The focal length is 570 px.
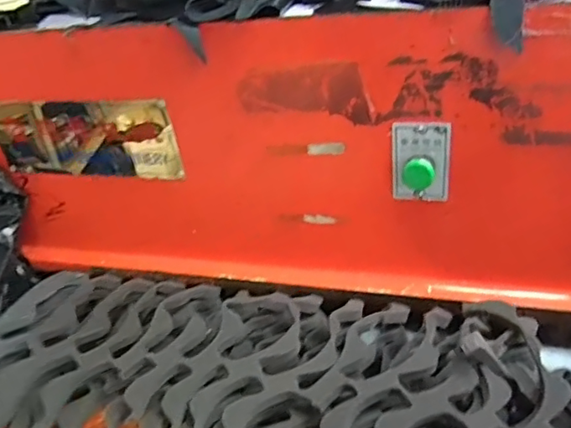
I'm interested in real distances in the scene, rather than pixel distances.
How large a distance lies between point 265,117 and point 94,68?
213mm

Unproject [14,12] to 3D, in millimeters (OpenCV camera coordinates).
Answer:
(-331, -241, 734)

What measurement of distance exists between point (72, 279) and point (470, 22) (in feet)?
2.093

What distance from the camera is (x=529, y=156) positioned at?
1.925ft

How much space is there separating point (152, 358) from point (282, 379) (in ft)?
0.565

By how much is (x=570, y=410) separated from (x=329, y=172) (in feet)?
1.238

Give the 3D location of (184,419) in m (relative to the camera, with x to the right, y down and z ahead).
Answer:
(-0.112, 0.228, 0.602)

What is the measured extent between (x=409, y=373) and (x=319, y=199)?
0.781ft

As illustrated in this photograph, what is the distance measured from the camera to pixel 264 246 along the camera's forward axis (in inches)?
30.19

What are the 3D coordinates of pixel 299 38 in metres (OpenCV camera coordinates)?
(0.014, -0.168, 0.581)

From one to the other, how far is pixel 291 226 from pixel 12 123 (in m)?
0.403

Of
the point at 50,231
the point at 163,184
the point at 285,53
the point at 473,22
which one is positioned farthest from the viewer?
the point at 50,231

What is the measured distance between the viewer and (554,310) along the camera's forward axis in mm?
646

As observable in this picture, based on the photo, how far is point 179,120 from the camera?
2.286 ft

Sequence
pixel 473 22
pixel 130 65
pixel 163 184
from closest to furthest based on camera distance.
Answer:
pixel 473 22
pixel 130 65
pixel 163 184

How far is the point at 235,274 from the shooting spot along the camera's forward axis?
77.4cm

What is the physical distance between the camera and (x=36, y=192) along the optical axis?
82.4 cm

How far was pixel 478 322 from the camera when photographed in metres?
0.645

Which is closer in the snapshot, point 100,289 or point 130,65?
point 130,65

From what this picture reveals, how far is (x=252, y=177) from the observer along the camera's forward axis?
715 mm

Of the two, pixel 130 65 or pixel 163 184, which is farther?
pixel 163 184

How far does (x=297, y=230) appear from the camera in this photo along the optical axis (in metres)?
0.743
